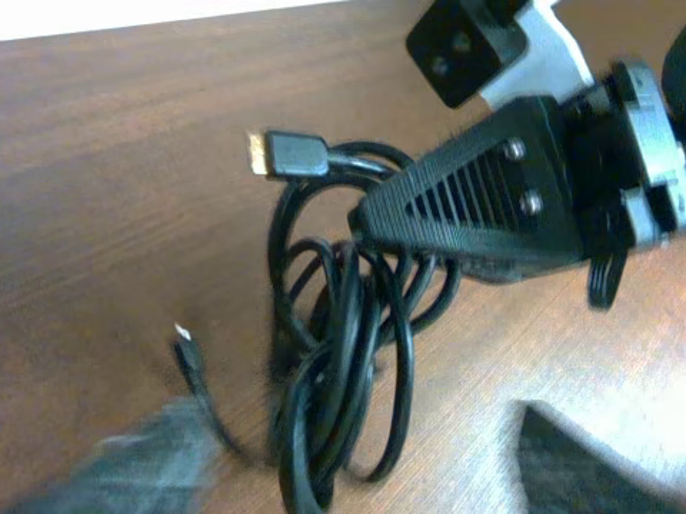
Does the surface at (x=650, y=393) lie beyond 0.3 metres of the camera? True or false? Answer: True.
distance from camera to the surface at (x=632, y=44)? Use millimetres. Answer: It's about 778 millimetres away.
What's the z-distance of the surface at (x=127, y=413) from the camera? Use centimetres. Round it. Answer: Somewhere near 29 centimetres.
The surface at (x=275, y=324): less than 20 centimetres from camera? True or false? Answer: False.
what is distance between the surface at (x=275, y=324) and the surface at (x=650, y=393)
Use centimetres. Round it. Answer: My estimate is 37 centimetres.
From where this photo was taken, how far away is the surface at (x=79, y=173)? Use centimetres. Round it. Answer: 37 centimetres or so.
